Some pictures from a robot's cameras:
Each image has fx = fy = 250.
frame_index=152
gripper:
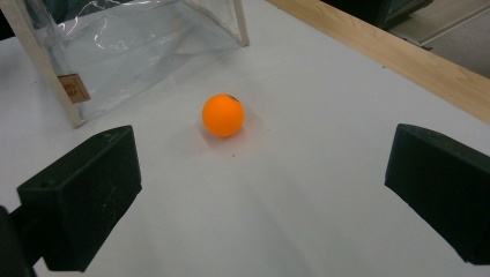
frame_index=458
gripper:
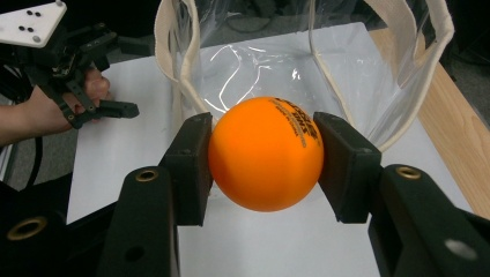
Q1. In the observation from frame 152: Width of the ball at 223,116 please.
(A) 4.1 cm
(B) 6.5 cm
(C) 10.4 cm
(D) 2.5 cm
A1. A

